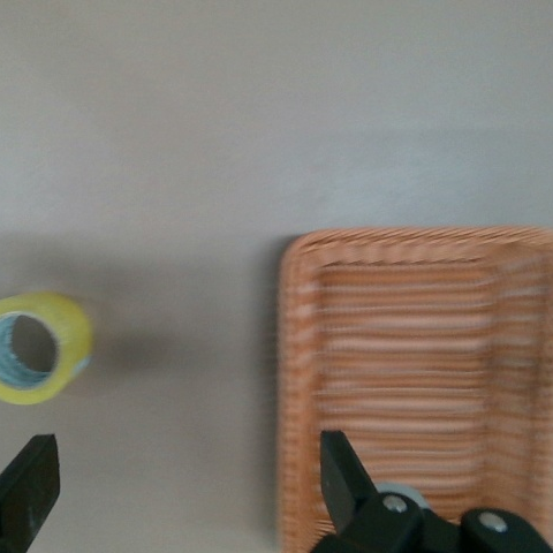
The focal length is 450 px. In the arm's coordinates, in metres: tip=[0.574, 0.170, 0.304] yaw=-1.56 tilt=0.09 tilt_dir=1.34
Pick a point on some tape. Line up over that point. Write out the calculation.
Tape: at (0, 371)
Going straight down, the gripper lands at: (232, 309)
Offset right in the image ≈ -0.236 m
Offset up in the image ≈ -0.058 m
Image right, in the arm's axes = (cos(yaw), sin(yaw)) = (cos(-1.56), sin(-1.56)) = (0.011, -1.000)
Image up, in the arm's axes = (-sin(yaw), cos(yaw)) = (1.000, 0.011)
Move = offset right × image right + offset up × image up = -0.236 × (0.011, -1.000) + (-0.058) × (1.000, 0.011) = (-0.061, 0.235) m
New position = tip + move = (0.574, 0.170) + (-0.061, 0.235) = (0.513, 0.405) m
Distance to move = √((-0.061)² + 0.235²) = 0.243 m
Lined up to begin with (within 0.02 m)? 0.243 ≥ 0.02, so no
